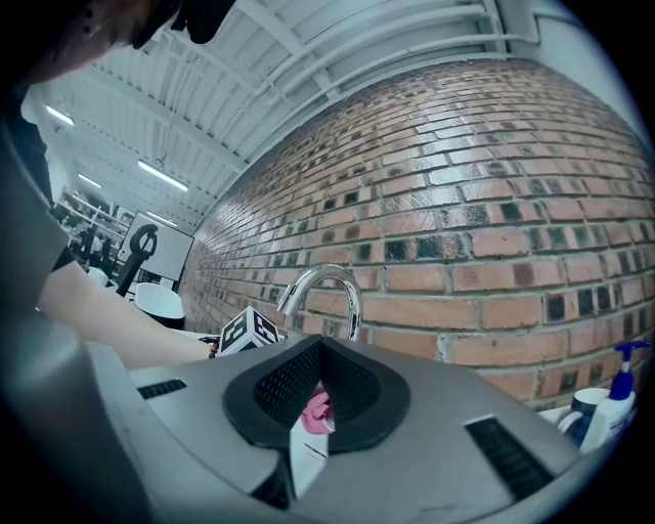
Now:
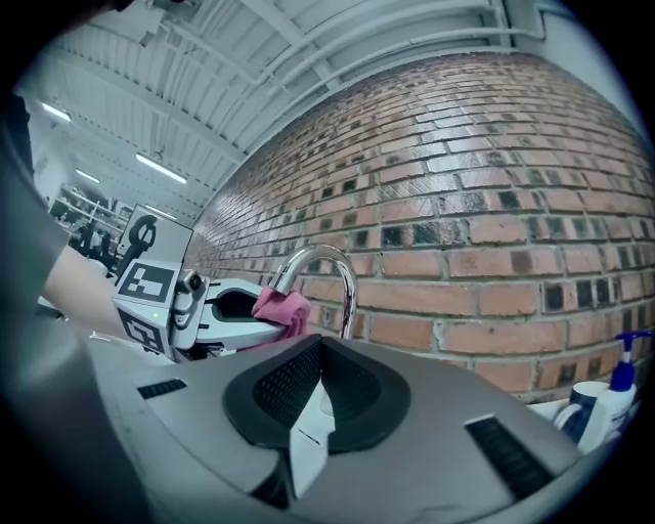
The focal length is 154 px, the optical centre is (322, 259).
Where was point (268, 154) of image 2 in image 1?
[269, 163]
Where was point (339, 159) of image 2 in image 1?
[340, 170]
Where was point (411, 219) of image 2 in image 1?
[414, 233]
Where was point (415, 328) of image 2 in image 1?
[418, 342]
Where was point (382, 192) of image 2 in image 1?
[384, 205]
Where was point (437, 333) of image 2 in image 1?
[441, 346]
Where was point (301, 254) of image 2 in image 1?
[308, 275]
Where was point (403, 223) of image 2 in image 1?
[406, 237]
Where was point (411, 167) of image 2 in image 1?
[413, 179]
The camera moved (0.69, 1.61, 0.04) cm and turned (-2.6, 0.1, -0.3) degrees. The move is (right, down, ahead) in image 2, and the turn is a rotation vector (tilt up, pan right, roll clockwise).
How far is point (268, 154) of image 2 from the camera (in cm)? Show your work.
Same point in image 1: (269, 163)
Lens distortion: too large to triangulate
Depth by eye ≈ 110.2 cm
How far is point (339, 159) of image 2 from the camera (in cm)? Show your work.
Same point in image 1: (340, 170)
Lens distortion: too large to triangulate
Depth by eye ≈ 50.3 cm
